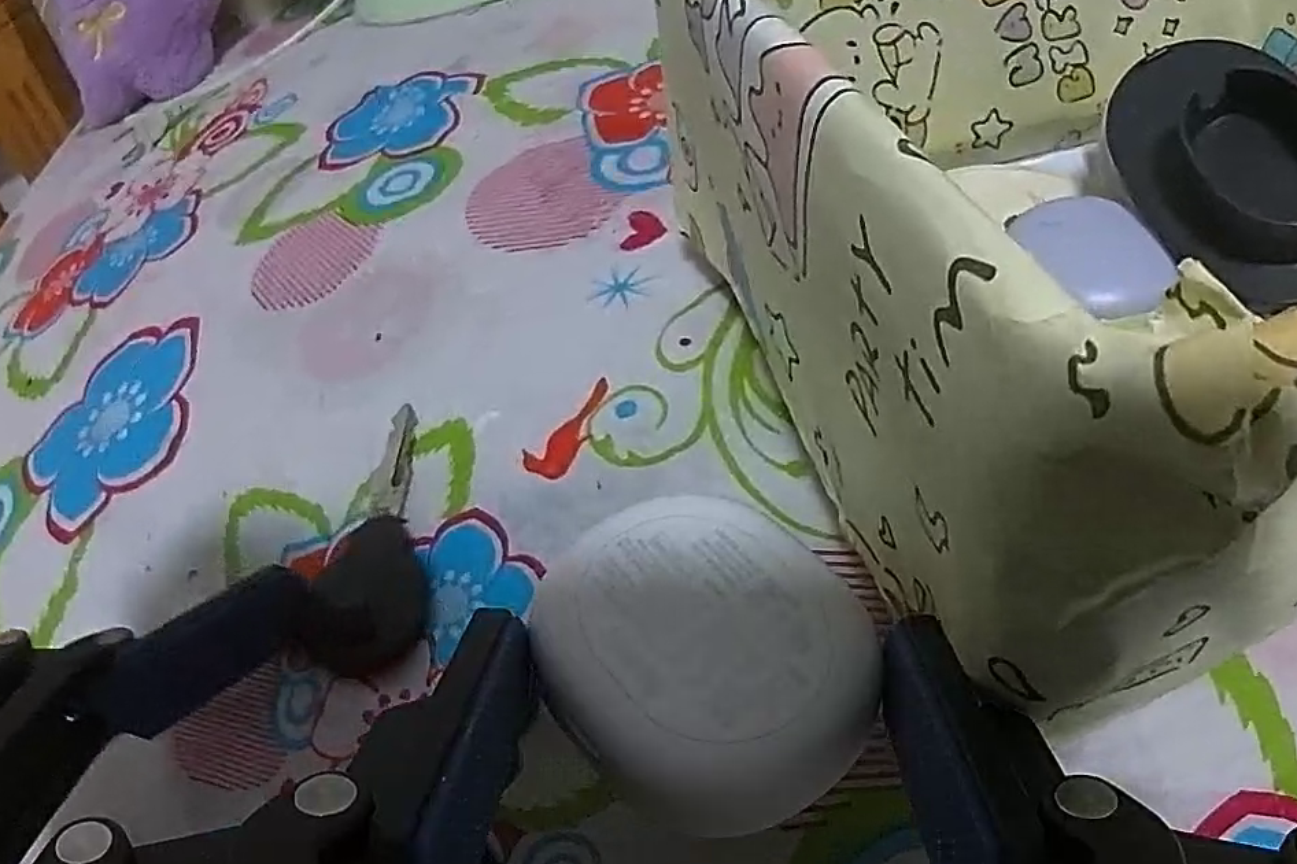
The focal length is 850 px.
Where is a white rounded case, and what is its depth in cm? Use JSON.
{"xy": [712, 689], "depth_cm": 10.8}
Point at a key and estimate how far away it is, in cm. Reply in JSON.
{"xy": [362, 600], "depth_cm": 16.8}
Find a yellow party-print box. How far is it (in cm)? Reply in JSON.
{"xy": [986, 373], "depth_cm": 7.1}
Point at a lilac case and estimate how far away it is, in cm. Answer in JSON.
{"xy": [1090, 254], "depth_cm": 16.7}
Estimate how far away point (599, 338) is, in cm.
21.7
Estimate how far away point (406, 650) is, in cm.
16.5
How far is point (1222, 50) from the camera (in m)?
0.154
